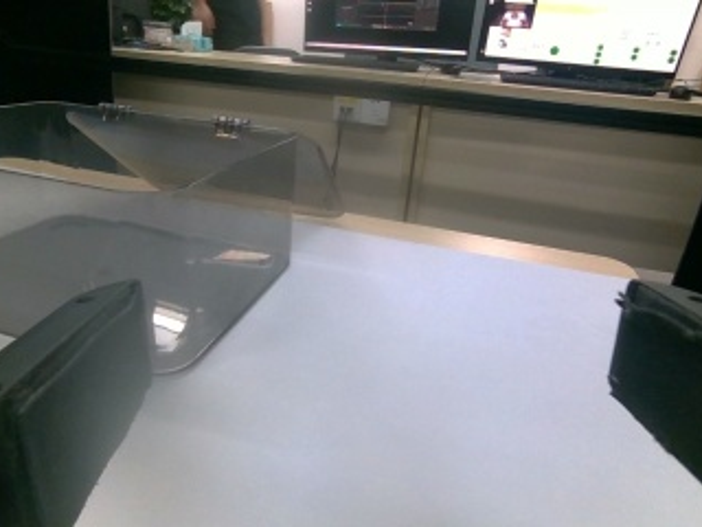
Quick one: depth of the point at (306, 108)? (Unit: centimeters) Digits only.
150.5
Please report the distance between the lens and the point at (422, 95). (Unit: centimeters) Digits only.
105.8
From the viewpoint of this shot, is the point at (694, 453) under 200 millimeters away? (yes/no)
yes
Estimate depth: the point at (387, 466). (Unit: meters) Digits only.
0.203
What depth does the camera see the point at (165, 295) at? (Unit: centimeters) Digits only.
22.2
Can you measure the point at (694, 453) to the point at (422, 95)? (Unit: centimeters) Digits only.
107.1
